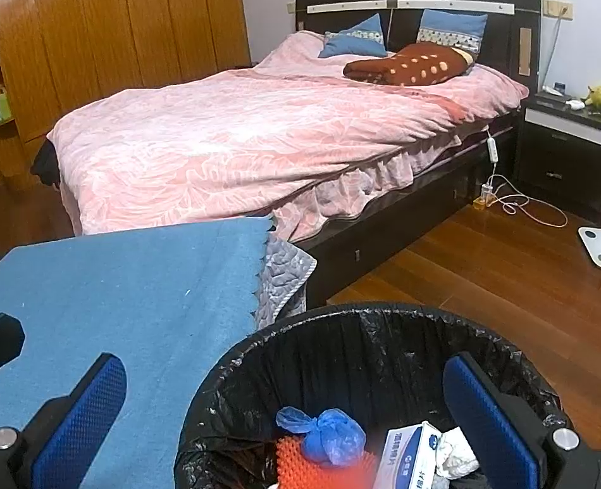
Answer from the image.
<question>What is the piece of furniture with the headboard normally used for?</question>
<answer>It is normally used for sleeping or resting.</answer>
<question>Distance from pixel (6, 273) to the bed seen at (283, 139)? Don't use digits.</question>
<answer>Seventy-five centimetres.</answer>
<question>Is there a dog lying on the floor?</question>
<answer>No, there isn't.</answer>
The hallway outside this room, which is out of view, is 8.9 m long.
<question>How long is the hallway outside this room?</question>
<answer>8.9 m</answer>
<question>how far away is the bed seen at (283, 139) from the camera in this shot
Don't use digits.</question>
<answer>One hundred one centimetres.</answer>
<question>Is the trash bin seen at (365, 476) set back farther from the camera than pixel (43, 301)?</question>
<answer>No.</answer>
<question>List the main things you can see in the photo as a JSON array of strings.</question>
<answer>["bed", "pink bedding", "pillows", "trash bin with black liner", "blue cloth", "nightstand", "white cable", "wooden floor", "gripper jaws"]</answer>
